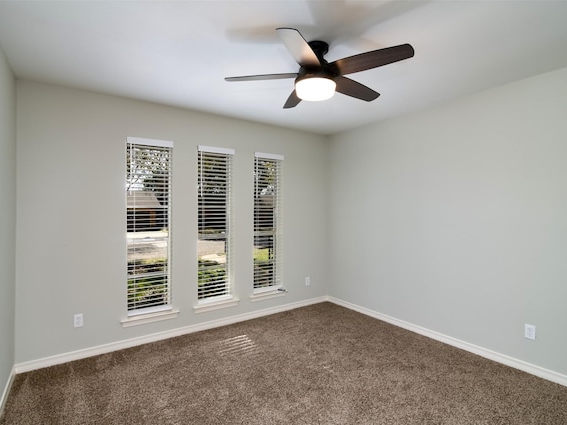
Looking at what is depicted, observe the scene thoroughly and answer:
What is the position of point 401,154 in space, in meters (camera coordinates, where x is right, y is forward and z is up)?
(1.46, 3.96, 0.72)

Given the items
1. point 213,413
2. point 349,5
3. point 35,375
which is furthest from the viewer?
point 35,375

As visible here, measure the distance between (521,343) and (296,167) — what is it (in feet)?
10.5

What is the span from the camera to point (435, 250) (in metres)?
3.62

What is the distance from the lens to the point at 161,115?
3.47 meters

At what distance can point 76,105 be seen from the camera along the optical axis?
300 centimetres

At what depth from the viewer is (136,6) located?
5.92 feet

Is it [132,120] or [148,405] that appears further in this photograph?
[132,120]

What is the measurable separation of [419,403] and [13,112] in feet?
13.2

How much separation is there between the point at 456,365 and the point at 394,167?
2.27 m

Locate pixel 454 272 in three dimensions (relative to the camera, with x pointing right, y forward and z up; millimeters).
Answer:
(1835, 3448, -644)

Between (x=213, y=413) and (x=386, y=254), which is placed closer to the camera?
(x=213, y=413)

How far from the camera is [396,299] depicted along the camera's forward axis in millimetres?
4017

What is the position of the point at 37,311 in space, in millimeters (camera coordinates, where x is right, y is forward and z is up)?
(-2244, 2825, -902)

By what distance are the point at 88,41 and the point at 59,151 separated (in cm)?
124

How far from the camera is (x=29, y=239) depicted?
279cm

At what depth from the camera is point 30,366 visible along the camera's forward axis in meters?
2.76

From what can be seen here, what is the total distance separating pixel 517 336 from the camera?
296 cm

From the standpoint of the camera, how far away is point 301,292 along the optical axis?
471cm

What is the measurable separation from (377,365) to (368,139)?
282cm

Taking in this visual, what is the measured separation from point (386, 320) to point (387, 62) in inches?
128

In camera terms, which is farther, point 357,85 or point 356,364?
point 356,364

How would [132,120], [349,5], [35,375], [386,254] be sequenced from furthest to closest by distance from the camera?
1. [386,254]
2. [132,120]
3. [35,375]
4. [349,5]
